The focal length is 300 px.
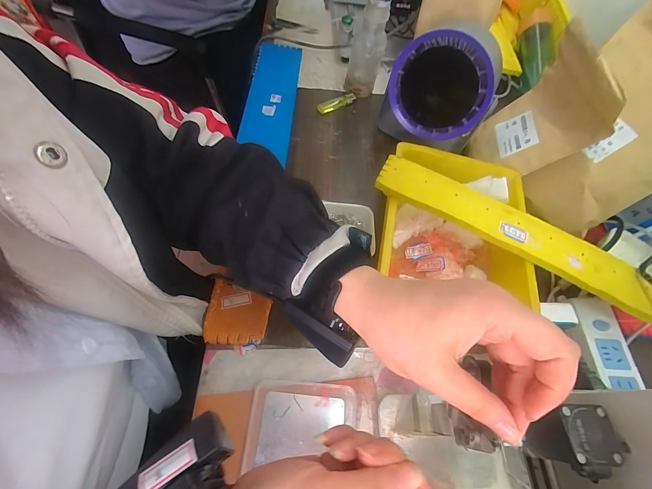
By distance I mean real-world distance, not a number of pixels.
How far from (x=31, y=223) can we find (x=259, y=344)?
241mm

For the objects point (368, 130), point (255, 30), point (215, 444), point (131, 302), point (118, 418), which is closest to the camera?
point (215, 444)

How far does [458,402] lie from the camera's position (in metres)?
0.175

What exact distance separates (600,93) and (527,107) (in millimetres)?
133

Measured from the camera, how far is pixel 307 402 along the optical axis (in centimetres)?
31.8

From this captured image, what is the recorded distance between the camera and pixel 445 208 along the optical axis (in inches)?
14.36

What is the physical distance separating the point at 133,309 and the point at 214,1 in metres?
0.774

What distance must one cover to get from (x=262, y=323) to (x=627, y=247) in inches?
19.96

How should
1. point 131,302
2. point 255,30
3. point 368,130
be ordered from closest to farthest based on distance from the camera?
point 131,302, point 368,130, point 255,30

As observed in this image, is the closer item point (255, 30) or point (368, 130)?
point (368, 130)

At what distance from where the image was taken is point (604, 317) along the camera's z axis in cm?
36.7

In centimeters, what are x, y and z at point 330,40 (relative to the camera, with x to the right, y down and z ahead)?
(0.9, -44.8, 65.6)

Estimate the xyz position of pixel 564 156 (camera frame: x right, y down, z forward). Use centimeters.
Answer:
(31.0, -11.5, 38.7)

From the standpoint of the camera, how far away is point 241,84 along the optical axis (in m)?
0.738

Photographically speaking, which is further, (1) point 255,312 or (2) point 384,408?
(1) point 255,312

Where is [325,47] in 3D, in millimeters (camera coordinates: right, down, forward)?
(-2, -408, 619)

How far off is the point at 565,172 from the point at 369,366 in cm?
36.0

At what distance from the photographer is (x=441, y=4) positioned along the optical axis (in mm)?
490

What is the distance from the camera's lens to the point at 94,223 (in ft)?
0.569

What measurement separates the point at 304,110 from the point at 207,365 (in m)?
0.448

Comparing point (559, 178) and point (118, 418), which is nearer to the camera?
point (118, 418)

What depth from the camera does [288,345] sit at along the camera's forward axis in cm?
34.9

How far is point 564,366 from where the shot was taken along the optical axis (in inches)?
6.10
